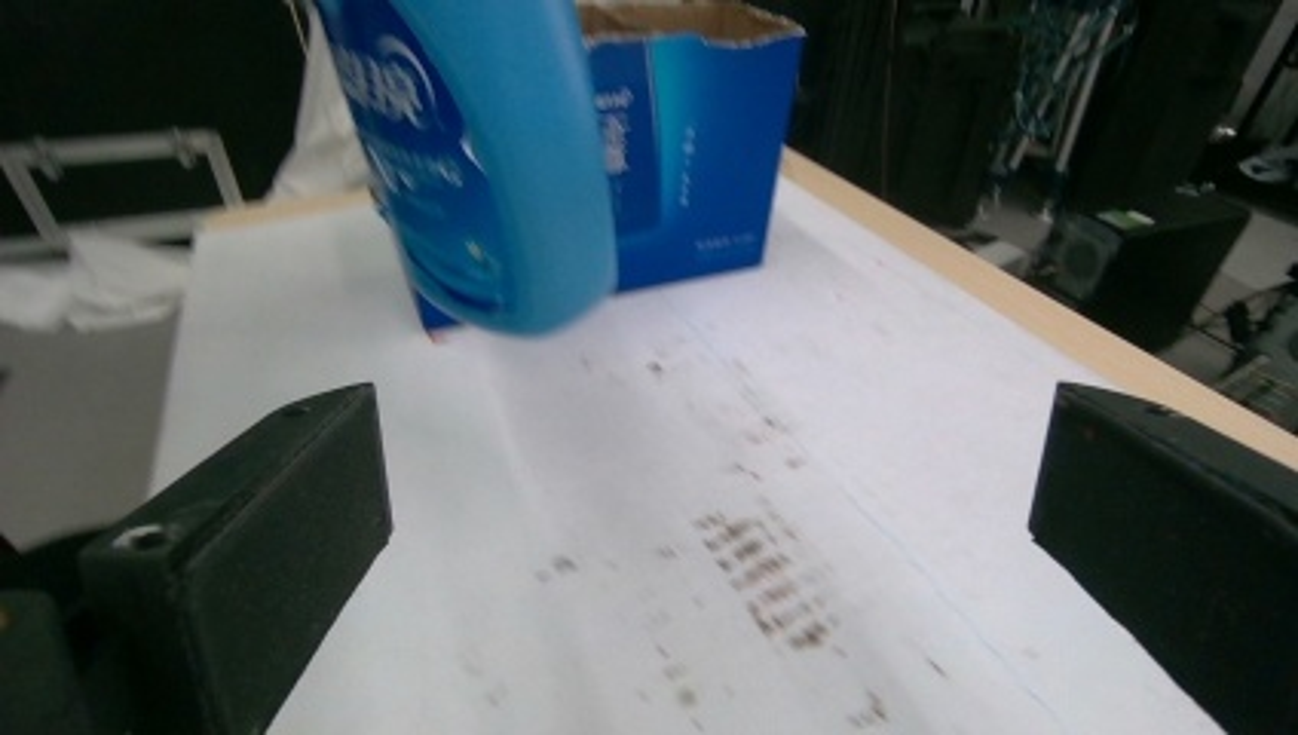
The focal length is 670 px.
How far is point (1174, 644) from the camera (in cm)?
7.3
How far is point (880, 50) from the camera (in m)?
1.780
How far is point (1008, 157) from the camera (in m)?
2.162
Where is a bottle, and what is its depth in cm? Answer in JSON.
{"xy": [460, 68], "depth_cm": 14.4}
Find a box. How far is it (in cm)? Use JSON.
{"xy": [690, 62], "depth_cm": 37.9}
